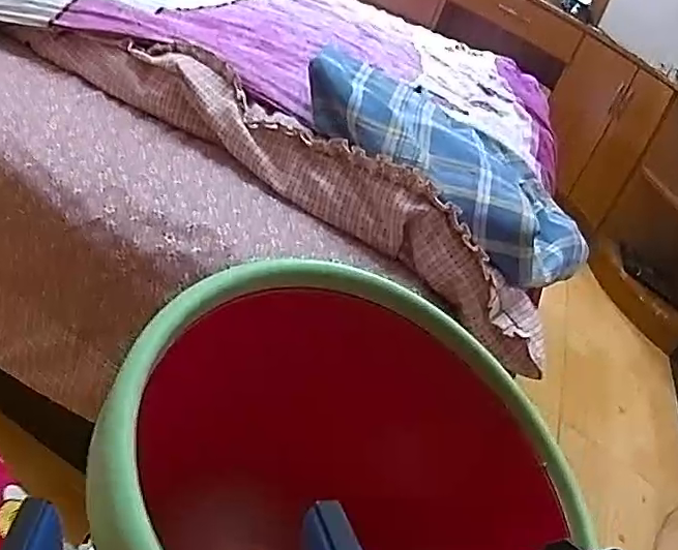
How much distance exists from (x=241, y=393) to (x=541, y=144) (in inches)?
44.68

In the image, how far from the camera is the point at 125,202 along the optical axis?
59.7 cm

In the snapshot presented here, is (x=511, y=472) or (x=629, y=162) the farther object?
(x=629, y=162)

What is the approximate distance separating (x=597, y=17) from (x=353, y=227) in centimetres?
275.2

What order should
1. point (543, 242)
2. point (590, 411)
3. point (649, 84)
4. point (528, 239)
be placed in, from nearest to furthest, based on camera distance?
point (528, 239)
point (543, 242)
point (590, 411)
point (649, 84)

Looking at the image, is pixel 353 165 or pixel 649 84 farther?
pixel 649 84

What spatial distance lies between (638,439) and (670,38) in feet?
6.845

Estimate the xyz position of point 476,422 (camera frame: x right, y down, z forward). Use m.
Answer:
(0.081, 0.082, 0.356)

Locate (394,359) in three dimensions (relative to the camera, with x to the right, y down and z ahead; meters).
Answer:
(0.032, 0.047, 0.360)

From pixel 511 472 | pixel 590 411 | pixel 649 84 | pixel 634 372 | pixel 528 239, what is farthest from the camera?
pixel 649 84

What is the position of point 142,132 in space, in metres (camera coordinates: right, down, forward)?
(-0.219, -0.168, 0.697)

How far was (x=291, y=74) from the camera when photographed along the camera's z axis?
2.765 feet

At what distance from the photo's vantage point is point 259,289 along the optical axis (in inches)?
12.22

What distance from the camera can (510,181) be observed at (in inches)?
25.54

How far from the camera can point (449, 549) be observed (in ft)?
1.176

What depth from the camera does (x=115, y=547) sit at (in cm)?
18.8

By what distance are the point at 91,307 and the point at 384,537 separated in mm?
389

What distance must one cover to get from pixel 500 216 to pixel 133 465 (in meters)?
0.476

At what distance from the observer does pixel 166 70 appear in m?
0.707

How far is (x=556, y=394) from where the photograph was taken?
60.28 inches

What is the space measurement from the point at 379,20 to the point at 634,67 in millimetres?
1266

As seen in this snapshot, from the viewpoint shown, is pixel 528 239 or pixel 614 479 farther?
pixel 614 479

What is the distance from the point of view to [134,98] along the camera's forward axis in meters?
0.735
